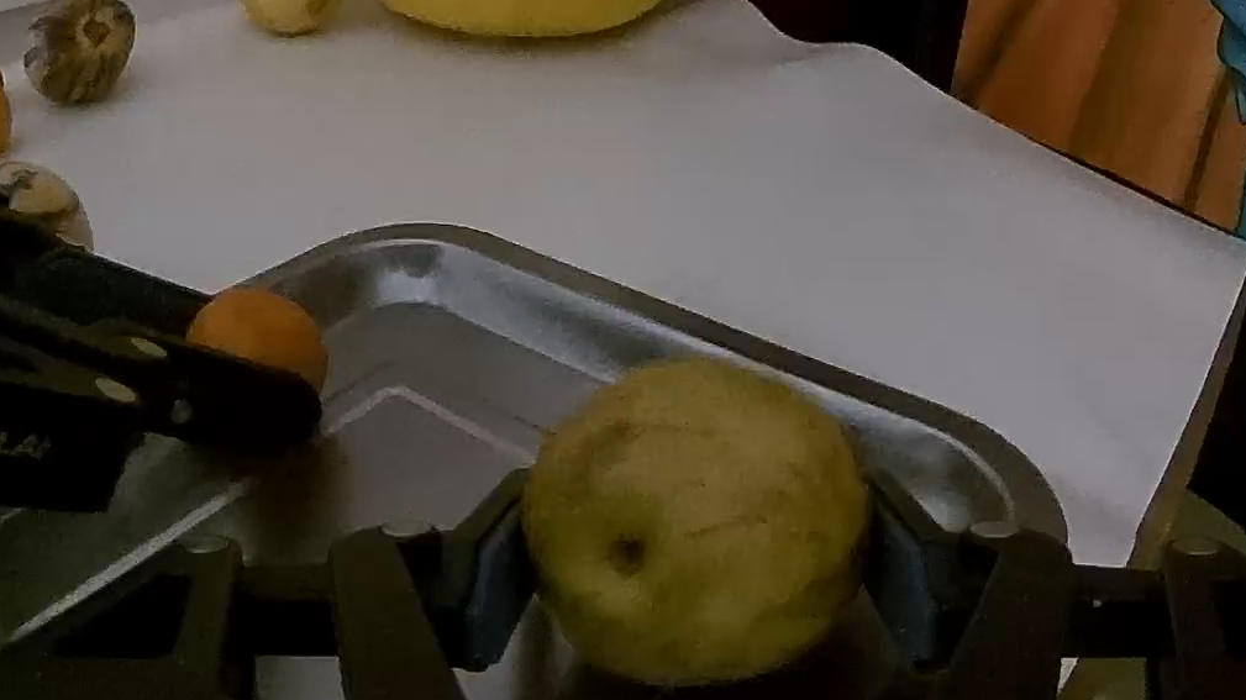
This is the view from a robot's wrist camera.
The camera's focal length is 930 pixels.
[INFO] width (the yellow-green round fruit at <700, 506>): 4.3 cm.
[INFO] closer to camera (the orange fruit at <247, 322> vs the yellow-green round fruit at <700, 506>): The yellow-green round fruit.
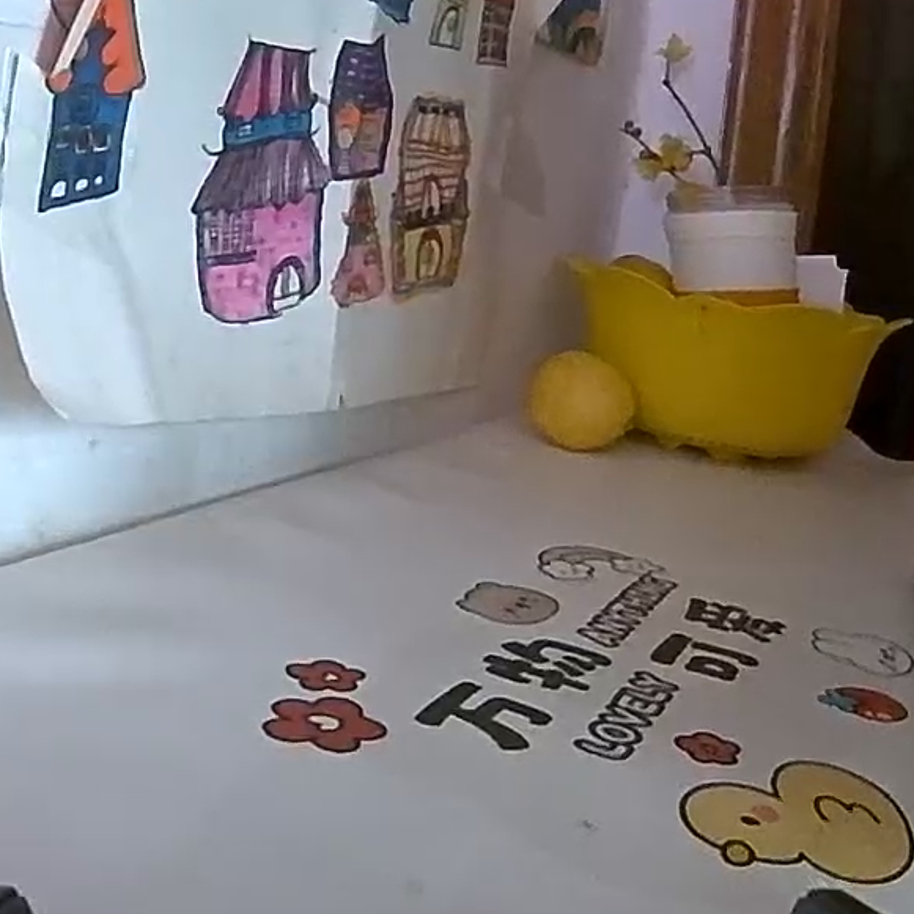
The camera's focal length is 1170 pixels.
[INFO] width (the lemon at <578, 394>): 5.9 cm.
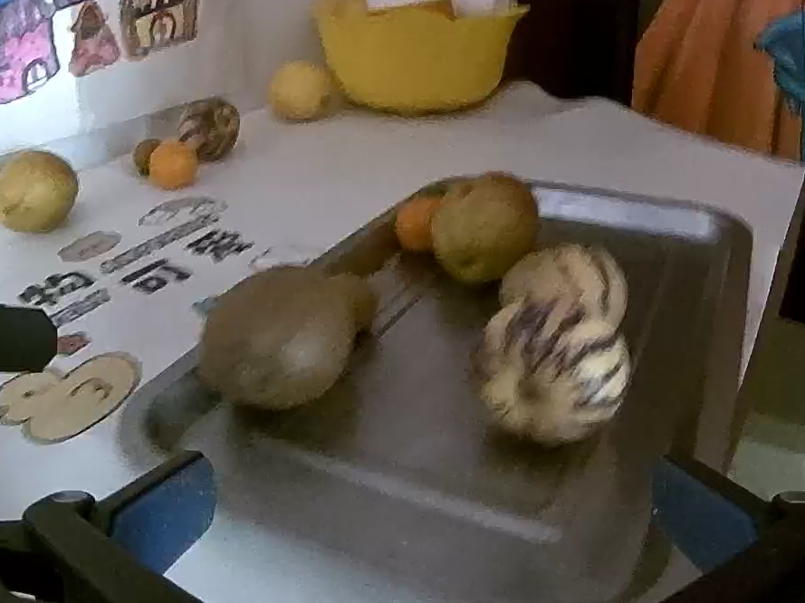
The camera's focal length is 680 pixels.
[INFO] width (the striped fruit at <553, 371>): 5.1 cm.
